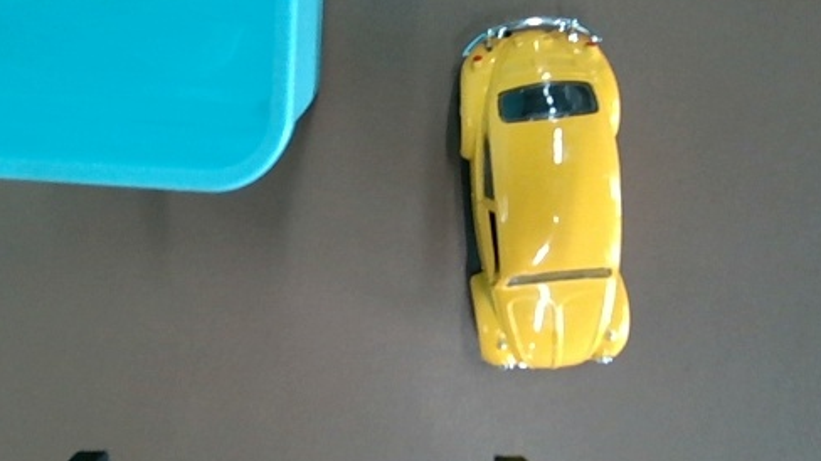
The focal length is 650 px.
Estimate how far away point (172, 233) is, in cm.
22.6
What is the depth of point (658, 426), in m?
0.230
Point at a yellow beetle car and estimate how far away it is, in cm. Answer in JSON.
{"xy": [539, 95], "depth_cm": 19.0}
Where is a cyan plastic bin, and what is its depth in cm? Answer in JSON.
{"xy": [68, 4], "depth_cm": 21.1}
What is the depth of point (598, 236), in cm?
19.7
